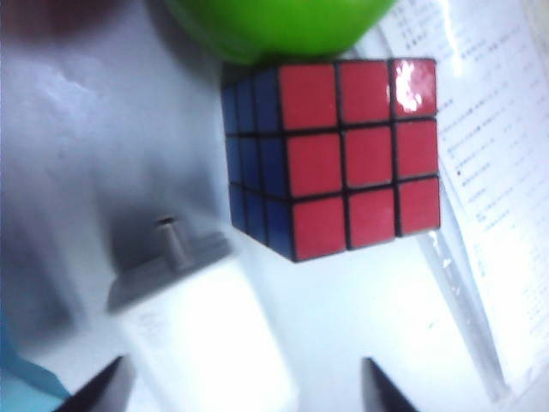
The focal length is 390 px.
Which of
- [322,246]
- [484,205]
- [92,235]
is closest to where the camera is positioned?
[322,246]

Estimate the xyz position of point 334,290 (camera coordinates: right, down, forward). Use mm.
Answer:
(25, 41, 189)

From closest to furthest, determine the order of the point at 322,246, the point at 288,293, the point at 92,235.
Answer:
the point at 322,246, the point at 92,235, the point at 288,293

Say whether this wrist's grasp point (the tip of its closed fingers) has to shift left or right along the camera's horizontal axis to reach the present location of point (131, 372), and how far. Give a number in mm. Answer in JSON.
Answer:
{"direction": "left", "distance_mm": 27}

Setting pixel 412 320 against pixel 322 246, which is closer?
pixel 322 246

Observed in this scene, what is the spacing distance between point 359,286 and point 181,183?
0.102m

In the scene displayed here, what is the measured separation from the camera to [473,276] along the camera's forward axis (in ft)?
0.712

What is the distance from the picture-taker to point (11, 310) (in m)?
0.135

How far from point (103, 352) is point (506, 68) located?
22.6 cm

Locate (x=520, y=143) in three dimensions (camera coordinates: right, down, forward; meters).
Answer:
(0.127, -0.034, 0.209)

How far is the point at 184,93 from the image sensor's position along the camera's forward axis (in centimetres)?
14.7

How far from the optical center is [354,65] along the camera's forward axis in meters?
0.111

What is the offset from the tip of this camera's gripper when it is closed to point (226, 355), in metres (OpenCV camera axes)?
(-0.009, 0.011, 0.033)

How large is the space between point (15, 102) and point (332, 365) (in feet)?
0.567

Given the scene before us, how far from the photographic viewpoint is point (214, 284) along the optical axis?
0.124 metres

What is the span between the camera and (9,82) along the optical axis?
125 mm

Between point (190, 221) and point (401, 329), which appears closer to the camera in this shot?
point (190, 221)

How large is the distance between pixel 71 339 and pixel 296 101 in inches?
4.67

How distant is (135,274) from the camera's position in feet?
0.462

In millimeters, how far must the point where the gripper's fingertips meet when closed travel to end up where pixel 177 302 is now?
35

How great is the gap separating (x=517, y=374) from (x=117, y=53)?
287 mm

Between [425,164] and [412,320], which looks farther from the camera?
[412,320]

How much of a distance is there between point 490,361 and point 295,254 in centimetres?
19.6

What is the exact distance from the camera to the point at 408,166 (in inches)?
4.88

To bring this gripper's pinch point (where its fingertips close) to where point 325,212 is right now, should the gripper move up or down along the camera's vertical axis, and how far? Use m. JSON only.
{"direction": "up", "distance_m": 0.036}

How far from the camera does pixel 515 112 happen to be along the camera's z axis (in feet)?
0.671

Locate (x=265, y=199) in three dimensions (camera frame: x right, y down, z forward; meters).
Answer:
(-0.005, -0.002, 0.122)
